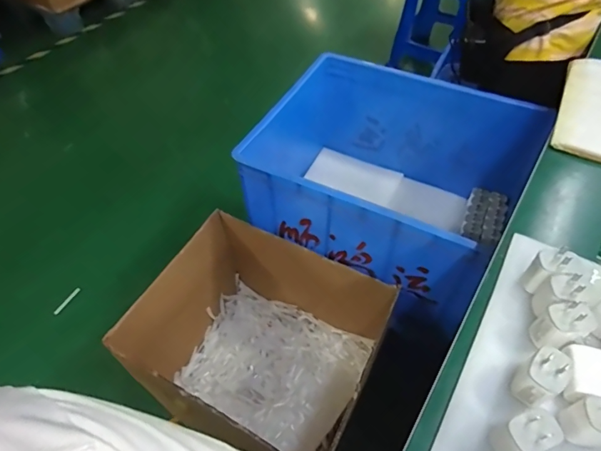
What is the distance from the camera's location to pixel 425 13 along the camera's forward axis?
200.9 centimetres

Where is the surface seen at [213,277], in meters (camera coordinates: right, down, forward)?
(-0.209, 0.124, 0.987)

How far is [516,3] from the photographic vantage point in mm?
842

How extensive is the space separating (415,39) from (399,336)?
1.75 meters

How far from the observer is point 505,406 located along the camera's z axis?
384mm

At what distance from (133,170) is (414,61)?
1.43 m

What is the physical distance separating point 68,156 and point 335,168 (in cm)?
99.7

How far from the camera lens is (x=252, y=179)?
773 mm

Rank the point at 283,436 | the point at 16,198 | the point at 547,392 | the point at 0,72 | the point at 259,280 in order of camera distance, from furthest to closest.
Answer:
1. the point at 0,72
2. the point at 16,198
3. the point at 259,280
4. the point at 283,436
5. the point at 547,392

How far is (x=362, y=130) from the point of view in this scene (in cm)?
104.7

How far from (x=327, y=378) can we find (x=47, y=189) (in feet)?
3.73

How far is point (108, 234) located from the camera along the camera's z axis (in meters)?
1.58

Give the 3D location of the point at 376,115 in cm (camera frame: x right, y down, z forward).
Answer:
(18.2, -26.3, 98.8)

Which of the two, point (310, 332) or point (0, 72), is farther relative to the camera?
point (0, 72)

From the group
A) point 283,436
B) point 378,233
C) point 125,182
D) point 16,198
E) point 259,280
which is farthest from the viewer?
point 125,182

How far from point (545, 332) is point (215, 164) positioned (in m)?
1.50

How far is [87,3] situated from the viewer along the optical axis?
87.59 inches

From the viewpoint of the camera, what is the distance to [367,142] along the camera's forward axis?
1.06 meters

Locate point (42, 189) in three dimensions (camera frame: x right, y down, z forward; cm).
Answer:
(-87.7, -12.2, 140.1)

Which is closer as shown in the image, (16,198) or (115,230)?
(16,198)

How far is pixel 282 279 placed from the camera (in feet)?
3.38

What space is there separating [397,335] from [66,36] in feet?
7.66

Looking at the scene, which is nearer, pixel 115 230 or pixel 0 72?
pixel 115 230
